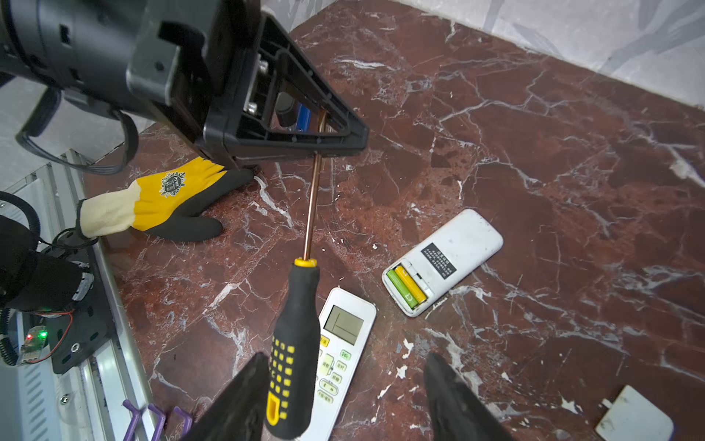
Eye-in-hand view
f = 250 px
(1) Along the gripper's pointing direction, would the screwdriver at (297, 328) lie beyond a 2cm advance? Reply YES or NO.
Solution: YES
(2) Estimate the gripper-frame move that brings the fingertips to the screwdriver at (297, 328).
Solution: Left by 2.4cm / down by 2.3cm / forward by 3.7cm
